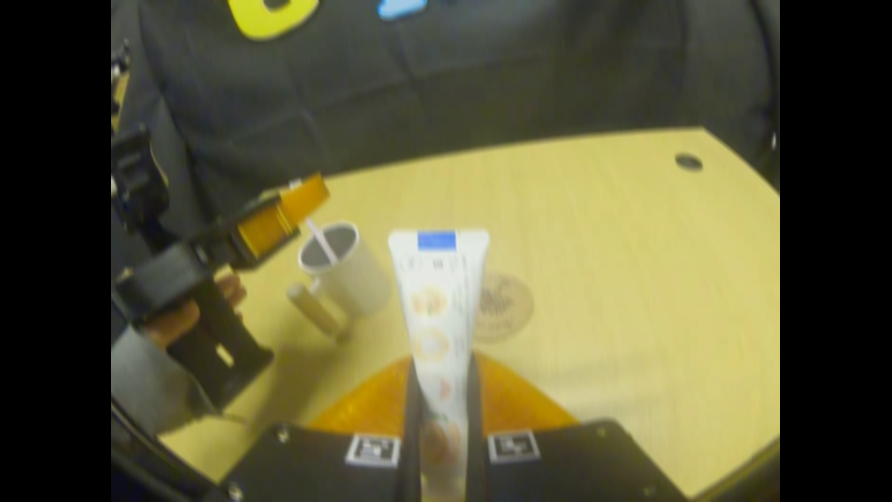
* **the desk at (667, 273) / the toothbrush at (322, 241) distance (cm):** 40.3
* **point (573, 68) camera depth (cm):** 47.7
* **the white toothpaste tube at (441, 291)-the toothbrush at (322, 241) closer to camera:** white toothpaste tube
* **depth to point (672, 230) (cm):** 32.5
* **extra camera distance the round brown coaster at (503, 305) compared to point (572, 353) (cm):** 6.4
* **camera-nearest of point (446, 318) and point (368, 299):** point (446, 318)
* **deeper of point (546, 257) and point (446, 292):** point (546, 257)
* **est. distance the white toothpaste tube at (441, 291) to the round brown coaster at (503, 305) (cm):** 22.8
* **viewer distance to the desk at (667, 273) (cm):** 28.7
